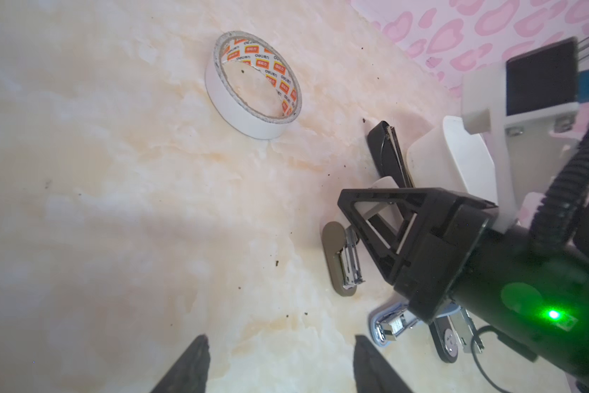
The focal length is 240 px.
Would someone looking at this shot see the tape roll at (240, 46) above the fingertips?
Yes.

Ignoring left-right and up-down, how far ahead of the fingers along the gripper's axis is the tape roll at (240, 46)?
Roughly 20.8 cm ahead of the tips.

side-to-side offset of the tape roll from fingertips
3.4 cm left, more or less.

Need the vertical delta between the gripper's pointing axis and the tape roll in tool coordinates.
Should be 11.8 cm up.

